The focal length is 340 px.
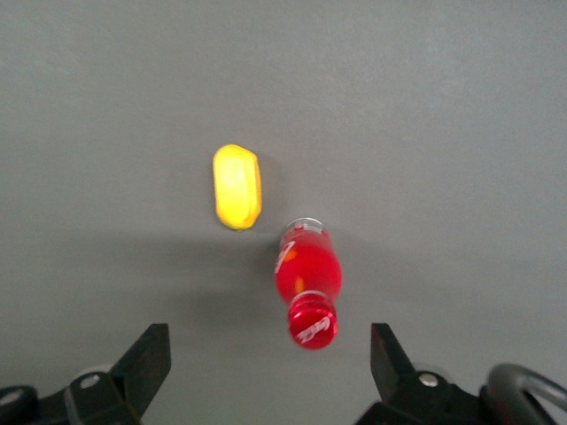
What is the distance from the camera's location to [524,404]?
0.084 meters

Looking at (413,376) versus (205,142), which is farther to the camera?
(205,142)

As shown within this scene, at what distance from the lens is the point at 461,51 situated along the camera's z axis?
1.080 feet

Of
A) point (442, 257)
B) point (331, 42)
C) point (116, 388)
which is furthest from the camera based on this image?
point (442, 257)

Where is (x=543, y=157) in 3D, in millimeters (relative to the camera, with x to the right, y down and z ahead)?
(261, -57, 345)

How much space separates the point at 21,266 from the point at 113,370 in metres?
0.348

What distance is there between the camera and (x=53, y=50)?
13.01 inches

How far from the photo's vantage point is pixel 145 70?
0.334m

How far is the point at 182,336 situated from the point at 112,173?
0.193m

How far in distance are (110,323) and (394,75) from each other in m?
0.401

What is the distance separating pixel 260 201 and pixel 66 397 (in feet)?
0.816

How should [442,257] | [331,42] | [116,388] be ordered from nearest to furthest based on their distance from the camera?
[116,388], [331,42], [442,257]

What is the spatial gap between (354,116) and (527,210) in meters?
0.208

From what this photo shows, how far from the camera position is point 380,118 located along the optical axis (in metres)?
0.341

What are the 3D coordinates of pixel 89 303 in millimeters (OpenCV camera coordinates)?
(-219, 100, 374)

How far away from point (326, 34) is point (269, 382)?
1.243 feet

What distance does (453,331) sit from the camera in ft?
1.247

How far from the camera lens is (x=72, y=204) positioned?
35.6cm

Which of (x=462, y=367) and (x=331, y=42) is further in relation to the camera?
(x=462, y=367)

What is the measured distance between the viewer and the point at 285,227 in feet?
1.177

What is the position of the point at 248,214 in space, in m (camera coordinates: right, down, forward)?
(-0.036, 0.002, 0.317)

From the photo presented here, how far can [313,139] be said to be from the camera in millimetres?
345

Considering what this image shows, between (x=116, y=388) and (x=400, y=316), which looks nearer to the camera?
(x=116, y=388)
